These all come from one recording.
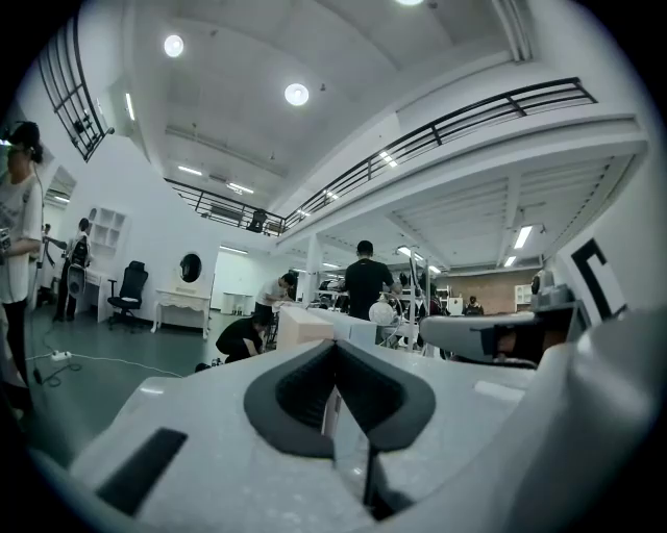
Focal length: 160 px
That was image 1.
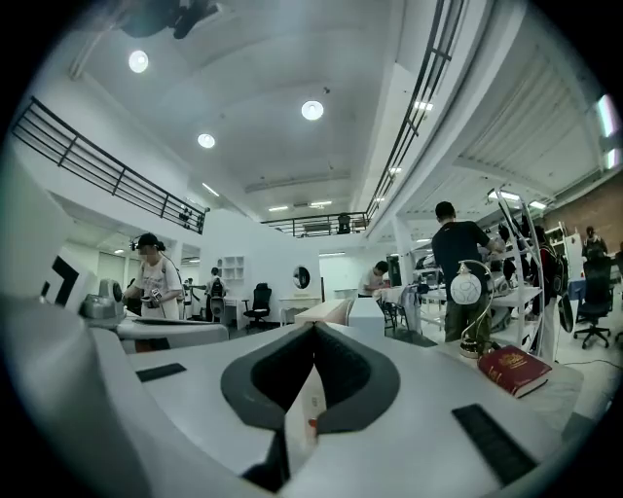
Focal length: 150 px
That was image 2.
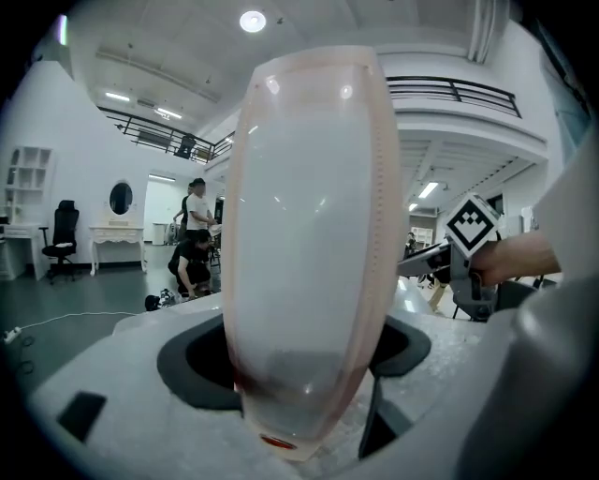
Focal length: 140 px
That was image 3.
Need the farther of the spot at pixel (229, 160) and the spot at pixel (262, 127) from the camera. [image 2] the spot at pixel (229, 160)
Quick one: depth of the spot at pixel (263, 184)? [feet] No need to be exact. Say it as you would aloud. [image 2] twenty-two feet
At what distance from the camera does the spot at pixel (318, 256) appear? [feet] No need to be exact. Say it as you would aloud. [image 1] eleven feet
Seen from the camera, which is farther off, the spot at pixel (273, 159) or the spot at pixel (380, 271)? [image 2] the spot at pixel (273, 159)
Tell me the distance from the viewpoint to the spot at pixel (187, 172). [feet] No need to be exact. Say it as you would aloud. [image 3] twelve feet
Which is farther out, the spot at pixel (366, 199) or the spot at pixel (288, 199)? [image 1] the spot at pixel (288, 199)
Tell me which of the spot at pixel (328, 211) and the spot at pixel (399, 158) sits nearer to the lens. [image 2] the spot at pixel (399, 158)
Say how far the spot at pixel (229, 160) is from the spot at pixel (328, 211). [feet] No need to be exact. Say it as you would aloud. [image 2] twenty feet
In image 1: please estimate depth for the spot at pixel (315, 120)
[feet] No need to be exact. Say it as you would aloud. twelve feet
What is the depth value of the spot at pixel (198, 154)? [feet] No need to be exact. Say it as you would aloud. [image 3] thirteen feet
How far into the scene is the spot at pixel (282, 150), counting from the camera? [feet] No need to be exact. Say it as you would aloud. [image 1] sixteen feet
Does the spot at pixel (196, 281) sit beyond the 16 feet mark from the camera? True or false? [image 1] false
